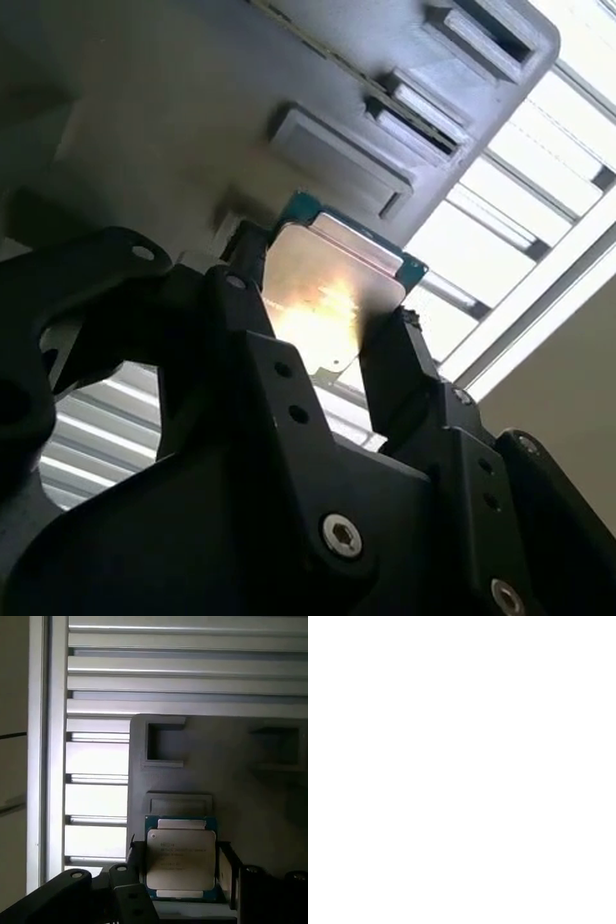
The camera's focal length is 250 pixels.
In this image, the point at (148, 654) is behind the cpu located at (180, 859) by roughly 0.086 m.
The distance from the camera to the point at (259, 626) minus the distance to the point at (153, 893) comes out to 0.076 m.
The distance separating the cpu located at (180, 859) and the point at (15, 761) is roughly 1.094 m.
